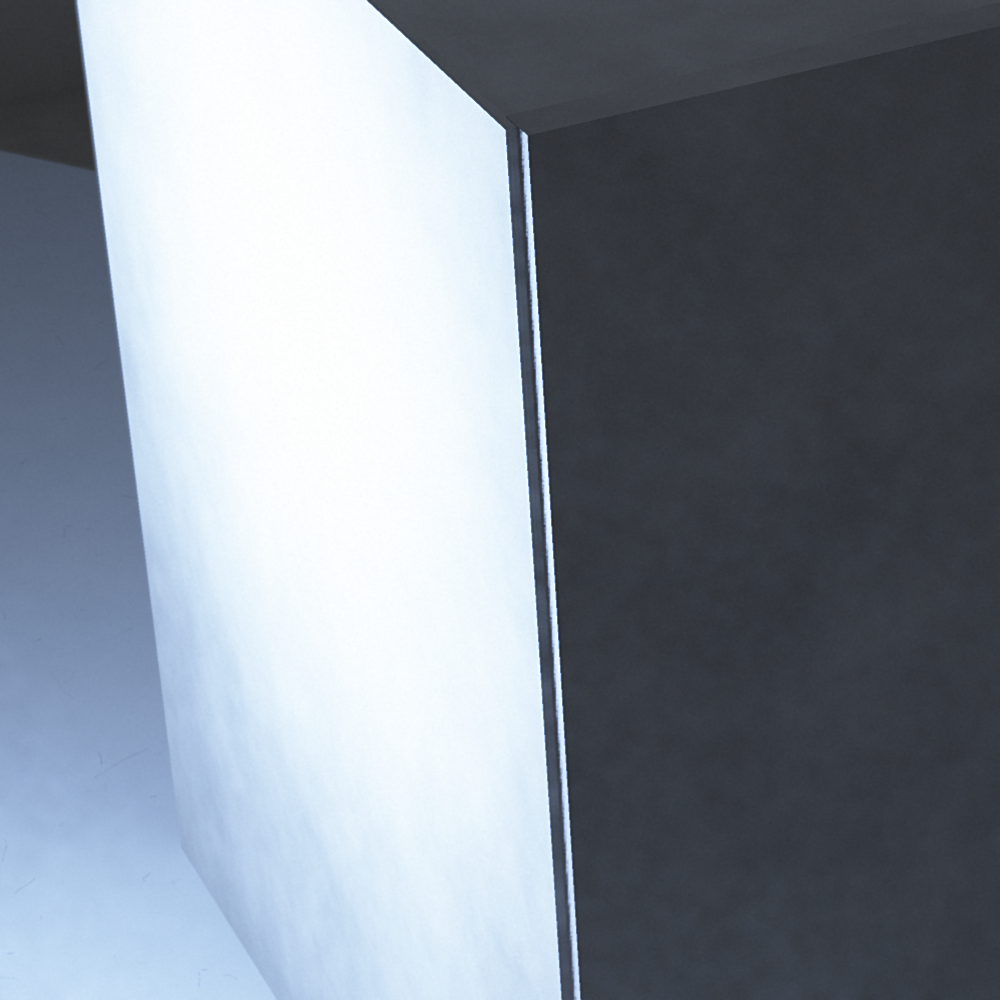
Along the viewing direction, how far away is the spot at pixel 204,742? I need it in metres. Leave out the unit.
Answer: 1.63
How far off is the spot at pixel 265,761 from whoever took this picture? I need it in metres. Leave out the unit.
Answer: 1.54
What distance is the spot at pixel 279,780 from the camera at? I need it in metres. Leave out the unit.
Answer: 1.53
